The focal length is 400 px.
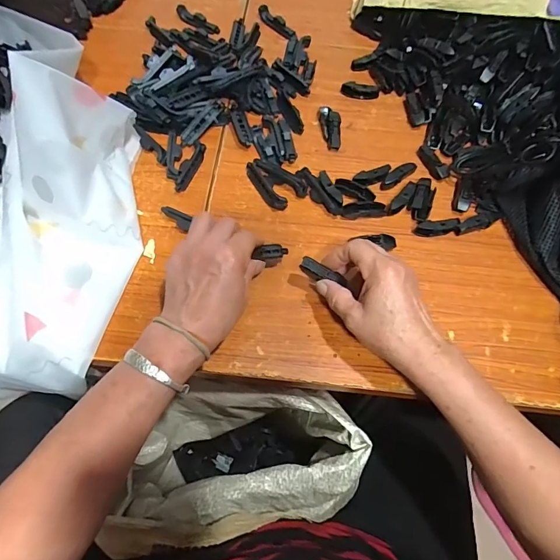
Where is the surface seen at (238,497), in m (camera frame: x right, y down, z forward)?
(-0.044, 0.231, 0.419)

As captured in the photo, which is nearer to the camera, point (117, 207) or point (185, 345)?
point (185, 345)

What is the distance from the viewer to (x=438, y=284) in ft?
1.431

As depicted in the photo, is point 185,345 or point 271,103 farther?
point 271,103

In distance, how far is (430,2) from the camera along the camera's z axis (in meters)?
0.533

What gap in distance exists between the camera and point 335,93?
1.820 feet

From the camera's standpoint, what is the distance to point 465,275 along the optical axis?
0.440 meters

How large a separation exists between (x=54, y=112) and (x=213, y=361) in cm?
27.4

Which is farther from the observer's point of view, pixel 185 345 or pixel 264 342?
pixel 264 342

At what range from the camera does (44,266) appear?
42.1 cm

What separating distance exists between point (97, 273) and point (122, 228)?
55 millimetres

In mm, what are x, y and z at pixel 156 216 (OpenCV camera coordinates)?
(-145, -74, 465)

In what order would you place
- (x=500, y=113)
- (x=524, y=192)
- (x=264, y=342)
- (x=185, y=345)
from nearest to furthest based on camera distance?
(x=185, y=345) < (x=264, y=342) < (x=524, y=192) < (x=500, y=113)

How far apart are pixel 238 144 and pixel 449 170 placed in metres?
0.270

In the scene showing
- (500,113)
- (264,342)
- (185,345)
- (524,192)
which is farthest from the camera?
(500,113)

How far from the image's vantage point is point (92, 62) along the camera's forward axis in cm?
56.8

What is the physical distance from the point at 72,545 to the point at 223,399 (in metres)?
0.222

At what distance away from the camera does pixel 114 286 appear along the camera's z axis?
1.379ft

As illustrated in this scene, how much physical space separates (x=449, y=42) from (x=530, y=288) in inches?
13.57

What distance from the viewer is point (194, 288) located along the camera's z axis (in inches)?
13.51

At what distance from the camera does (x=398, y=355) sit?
329 millimetres

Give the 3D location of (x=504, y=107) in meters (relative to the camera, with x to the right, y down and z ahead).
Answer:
(0.288, -0.221, 0.506)

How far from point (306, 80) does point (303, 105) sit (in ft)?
0.136
